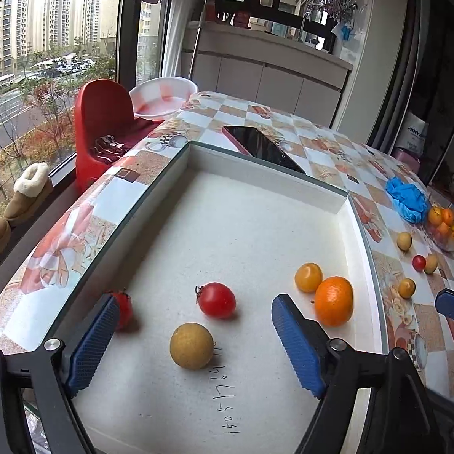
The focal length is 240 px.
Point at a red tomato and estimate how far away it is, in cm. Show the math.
Position in the image: (215, 297)
Edges: (196, 302), (235, 298)
Size in the image = √((235 − 196)² + (302 − 298)²) = 39 px
Actual size ≈ 2.4 cm
Distance = focal length × actual size / size in the image = 240 × 2.4 / 39 = 14.8 cm
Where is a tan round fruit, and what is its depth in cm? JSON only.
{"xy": [191, 343], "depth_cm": 11.2}
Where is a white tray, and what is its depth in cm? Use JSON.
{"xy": [235, 221], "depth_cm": 22.4}
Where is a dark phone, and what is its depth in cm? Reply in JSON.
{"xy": [253, 141], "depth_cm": 35.8}
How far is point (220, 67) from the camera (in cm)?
129.8
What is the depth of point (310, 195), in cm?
25.7
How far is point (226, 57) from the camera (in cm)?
123.4
